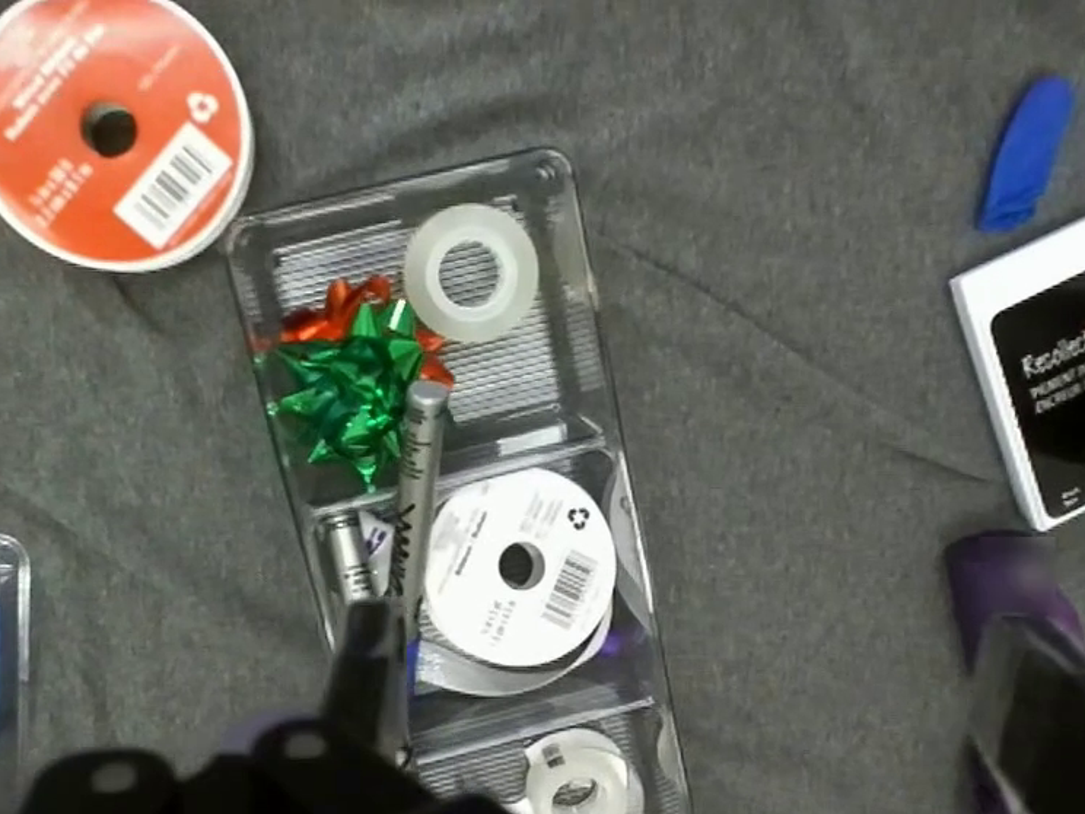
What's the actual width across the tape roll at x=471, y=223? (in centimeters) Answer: It's about 5.4 centimeters across.
